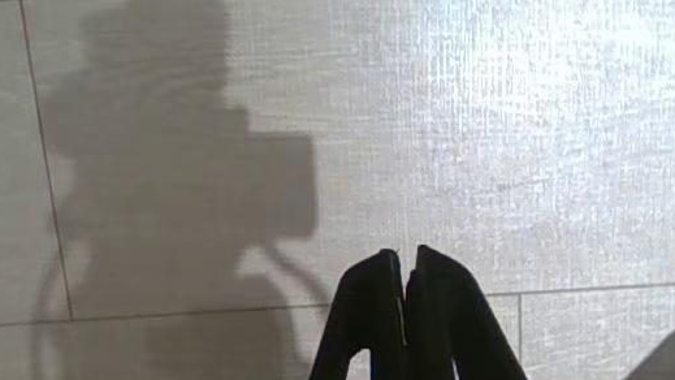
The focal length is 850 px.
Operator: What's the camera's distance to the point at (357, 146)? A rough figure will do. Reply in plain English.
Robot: The point at (357, 146) appears at a camera distance of 0.51 meters.
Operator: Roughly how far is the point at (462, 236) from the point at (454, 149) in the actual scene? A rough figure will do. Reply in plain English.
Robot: From the point at (462, 236) to the point at (454, 149) it is 0.05 meters.
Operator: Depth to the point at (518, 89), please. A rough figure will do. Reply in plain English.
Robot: The picture puts the point at (518, 89) at a depth of 0.50 meters.
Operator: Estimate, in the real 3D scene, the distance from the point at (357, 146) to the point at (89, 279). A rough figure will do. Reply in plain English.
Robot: Straight-line distance, the point at (357, 146) to the point at (89, 279): 0.19 meters.
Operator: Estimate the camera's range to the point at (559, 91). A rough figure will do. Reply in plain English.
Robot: Seen from the camera, the point at (559, 91) lies at a depth of 0.50 meters.
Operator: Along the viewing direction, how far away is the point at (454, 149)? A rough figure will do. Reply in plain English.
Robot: In this image, the depth of the point at (454, 149) is roughly 0.51 meters.
